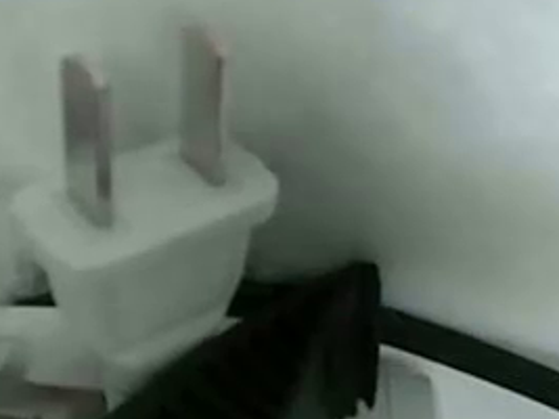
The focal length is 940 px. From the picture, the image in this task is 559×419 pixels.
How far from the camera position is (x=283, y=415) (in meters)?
0.096

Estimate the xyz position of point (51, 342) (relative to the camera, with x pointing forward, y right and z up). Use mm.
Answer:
(121, -27, -16)

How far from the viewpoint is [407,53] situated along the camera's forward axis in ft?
0.321

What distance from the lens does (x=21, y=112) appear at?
0.350ft

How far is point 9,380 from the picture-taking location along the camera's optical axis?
12.1 centimetres

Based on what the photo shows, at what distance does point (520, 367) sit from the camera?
131 mm

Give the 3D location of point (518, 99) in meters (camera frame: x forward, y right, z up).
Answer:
(0.101, 0.026, 0.012)

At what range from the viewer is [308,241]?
119mm

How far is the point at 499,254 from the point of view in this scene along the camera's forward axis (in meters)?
0.118

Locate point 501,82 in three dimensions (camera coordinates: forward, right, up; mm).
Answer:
(99, 24, 14)

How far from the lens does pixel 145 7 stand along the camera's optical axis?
0.315 feet

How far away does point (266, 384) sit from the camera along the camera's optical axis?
0.101m
